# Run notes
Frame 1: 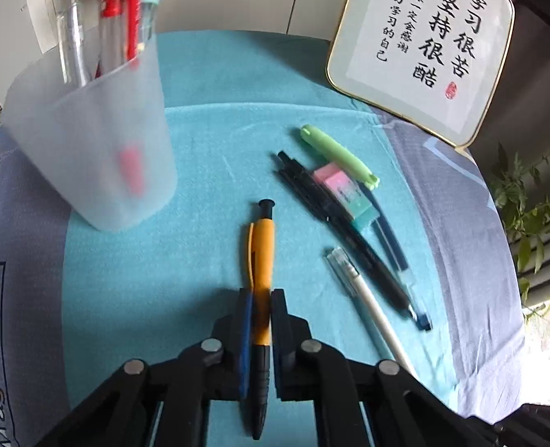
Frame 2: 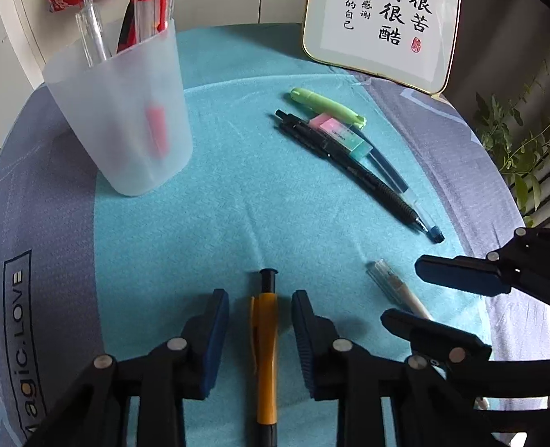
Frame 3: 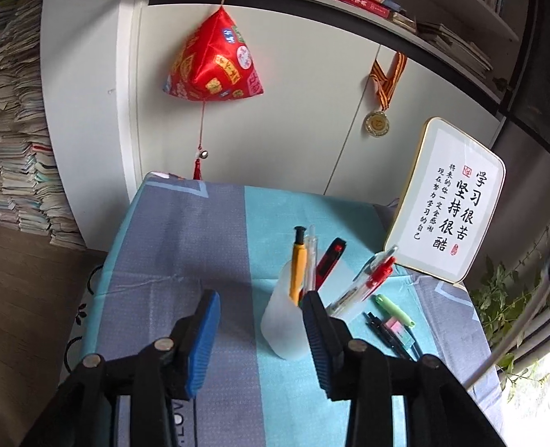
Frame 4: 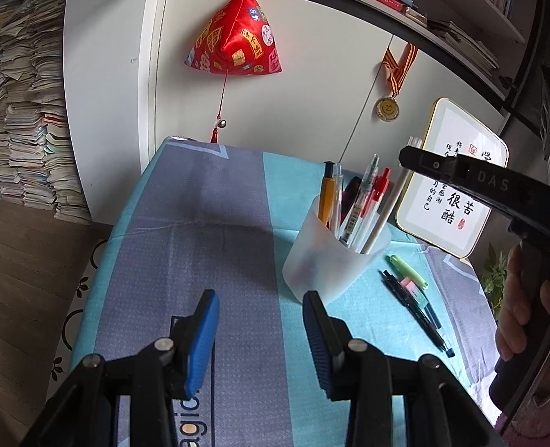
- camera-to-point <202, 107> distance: 563mm
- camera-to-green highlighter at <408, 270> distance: 303mm
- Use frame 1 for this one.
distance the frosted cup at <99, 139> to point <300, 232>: 117mm
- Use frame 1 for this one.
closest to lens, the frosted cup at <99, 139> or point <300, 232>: the frosted cup at <99, 139>
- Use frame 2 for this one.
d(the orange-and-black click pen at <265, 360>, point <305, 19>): 306mm
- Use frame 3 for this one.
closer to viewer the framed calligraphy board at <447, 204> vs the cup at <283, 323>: the cup
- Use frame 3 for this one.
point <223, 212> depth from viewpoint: 369mm
